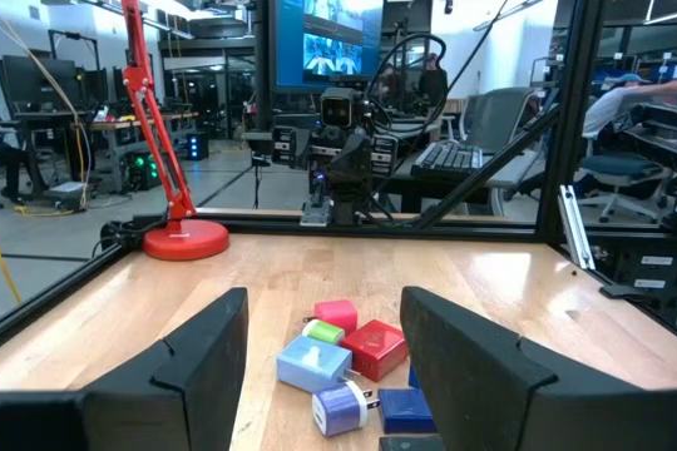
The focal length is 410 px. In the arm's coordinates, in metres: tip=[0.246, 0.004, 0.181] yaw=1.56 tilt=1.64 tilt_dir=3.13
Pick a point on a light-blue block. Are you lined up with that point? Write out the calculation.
Light-blue block: at (312, 363)
Where the gripper would land if lowered straight down: below the picture
Error right in the picture ≈ 0.013 m
Error up in the picture ≈ 0.209 m
Picture right, in the arm's axes = (cos(yaw), sin(yaw)) = (cos(1.56), sin(1.56)) = (0.011, 1.000)
Picture up, in the arm's axes = (-sin(yaw), cos(yaw)) = (-1.000, 0.011)
Move = error right * picture right + error up * picture up = 0.013 * (0.011, 1.000) + 0.209 * (-1.000, 0.011) = (-0.209, 0.015) m
Goal = tip + move = (0.246, 0.004) + (-0.209, 0.015) = (0.037, 0.019) m
Distance to move = sqrt((-0.209)^2 + 0.015^2) = 0.210 m
Lined up (within 0.02 m)? 0.210 >= 0.02, so no
